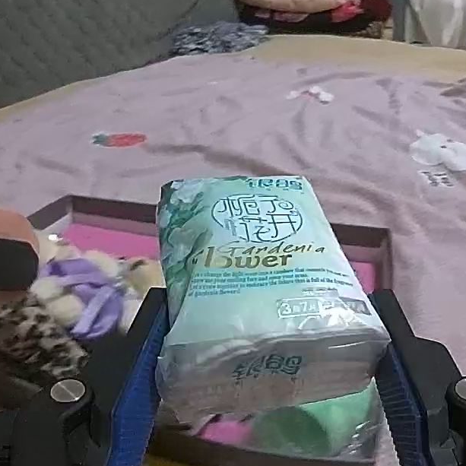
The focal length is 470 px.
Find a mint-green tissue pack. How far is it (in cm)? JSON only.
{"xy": [264, 296], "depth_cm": 9.9}
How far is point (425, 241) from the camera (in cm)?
38.2
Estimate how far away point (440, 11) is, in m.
2.58
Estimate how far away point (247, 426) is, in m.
0.21
